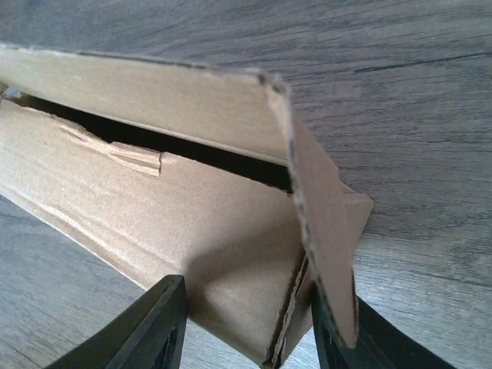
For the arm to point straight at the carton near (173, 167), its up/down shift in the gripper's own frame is 34 millimeters up.
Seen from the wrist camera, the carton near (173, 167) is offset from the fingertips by 26 millimeters left.
